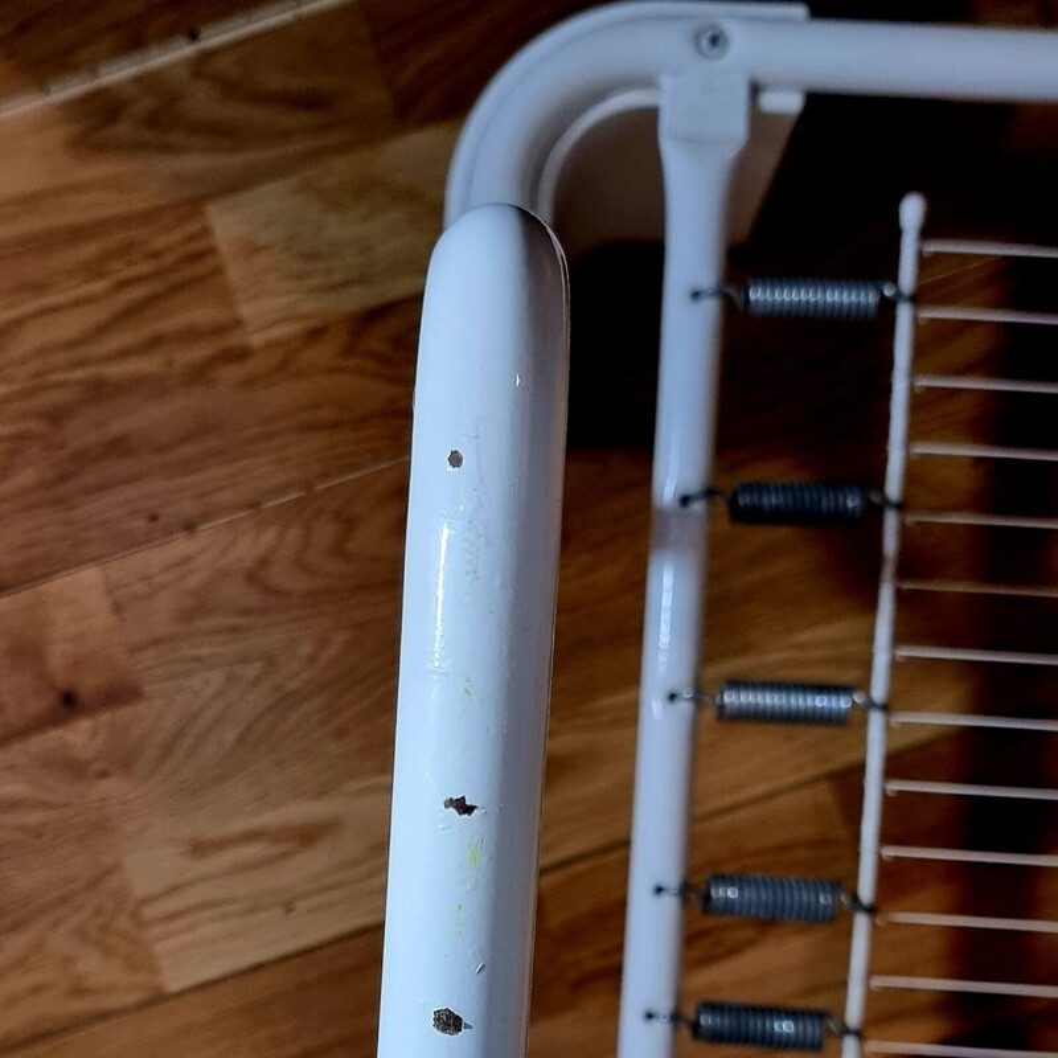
Question: how far away is the dark gray spring at pixel [812, 298] from the camera in this shot
Report lengths in m.
Answer: 0.645

Question: So how far away from us is pixel [393, 181] in this picture, in m?
Answer: 0.827

Question: What's the straight distance from pixel [905, 847] over to the dark gray spring at pixel [812, 298], in m?
Answer: 0.284

Question: Roughly how far is pixel [393, 181] from pixel [81, 46] in the actual scene, in m?
Answer: 0.161

Question: At what distance from the camera does pixel [323, 442] appear, in m?
Answer: 0.826

Question: Are the camera and pixel [81, 46] separated by more than 2 metres? True or false?
Answer: false

Question: I want to know how far pixel [905, 847] is from the camera. Report lengths in m.
Answer: 0.796

